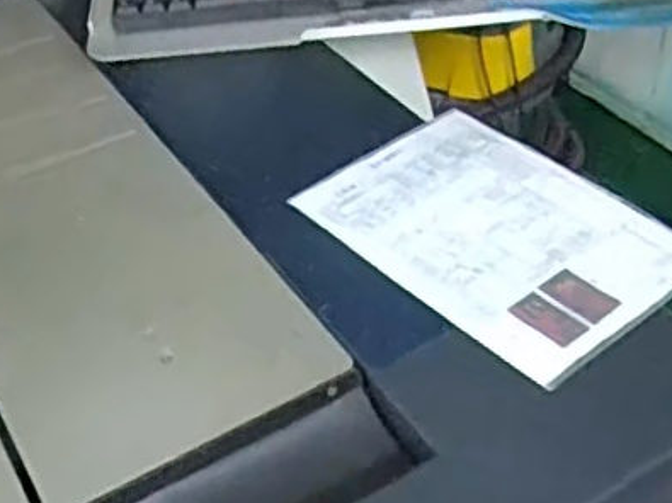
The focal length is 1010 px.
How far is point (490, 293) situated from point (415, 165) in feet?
0.572

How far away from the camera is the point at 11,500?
663 mm

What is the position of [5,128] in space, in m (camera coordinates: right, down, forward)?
(-0.324, -0.121, 0.987)

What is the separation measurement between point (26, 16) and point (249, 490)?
2.231ft

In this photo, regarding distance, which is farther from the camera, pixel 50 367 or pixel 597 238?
pixel 597 238

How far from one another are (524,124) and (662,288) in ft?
3.575

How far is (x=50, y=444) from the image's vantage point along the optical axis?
0.702 m

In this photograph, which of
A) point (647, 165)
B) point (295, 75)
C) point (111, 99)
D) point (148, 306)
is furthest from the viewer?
point (647, 165)

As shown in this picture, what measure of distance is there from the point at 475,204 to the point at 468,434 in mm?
248

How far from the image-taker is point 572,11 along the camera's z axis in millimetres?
911

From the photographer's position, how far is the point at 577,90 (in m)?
1.939

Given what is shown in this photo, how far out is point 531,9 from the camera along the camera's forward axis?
0.905 meters

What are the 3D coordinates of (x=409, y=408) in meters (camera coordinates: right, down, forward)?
(0.052, 0.112, 0.721)

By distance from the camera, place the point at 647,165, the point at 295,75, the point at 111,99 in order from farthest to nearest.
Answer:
the point at 647,165 → the point at 295,75 → the point at 111,99

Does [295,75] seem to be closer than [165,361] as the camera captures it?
No

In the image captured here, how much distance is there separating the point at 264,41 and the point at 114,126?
19.3 cm

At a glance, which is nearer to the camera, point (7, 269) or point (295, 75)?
point (7, 269)

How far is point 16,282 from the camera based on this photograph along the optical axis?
814 millimetres

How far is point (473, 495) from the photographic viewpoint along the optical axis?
26.21 inches

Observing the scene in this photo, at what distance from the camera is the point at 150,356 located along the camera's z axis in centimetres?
74.8

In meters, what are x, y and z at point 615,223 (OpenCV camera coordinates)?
(0.235, -0.024, 0.854)

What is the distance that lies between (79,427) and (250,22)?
39.4 cm

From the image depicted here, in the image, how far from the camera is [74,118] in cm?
99.8
